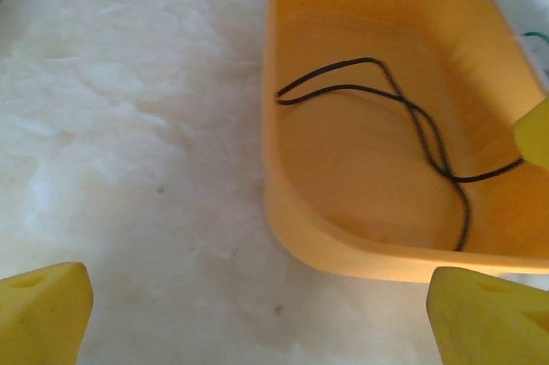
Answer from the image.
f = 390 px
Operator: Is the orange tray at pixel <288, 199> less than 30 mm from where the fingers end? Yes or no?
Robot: no
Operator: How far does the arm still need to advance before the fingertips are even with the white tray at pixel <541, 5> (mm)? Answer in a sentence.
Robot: In the gripper's forward direction, the gap from the tips to the white tray at pixel <541, 5> measures 259 mm.
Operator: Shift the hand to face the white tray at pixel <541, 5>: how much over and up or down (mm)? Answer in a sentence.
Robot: The in-plane displacement between the gripper axis and the white tray at pixel <541, 5> amounts to 225 mm to the right and 35 mm up.
